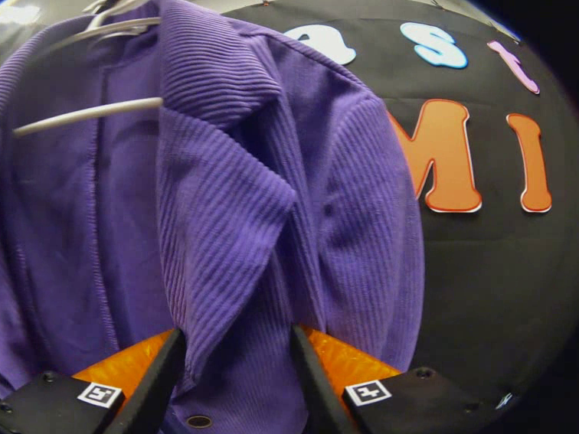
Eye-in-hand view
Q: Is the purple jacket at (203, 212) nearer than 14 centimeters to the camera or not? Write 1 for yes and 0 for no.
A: 1
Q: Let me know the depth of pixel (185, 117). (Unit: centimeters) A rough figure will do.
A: 9 centimeters
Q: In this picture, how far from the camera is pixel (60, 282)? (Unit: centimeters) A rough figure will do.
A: 12 centimeters
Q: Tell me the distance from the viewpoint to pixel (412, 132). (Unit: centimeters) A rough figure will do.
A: 53 centimeters
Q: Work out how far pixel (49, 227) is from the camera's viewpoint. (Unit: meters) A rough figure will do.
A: 0.11 meters
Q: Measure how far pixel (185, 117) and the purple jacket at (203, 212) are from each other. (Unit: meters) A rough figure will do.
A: 0.05 meters
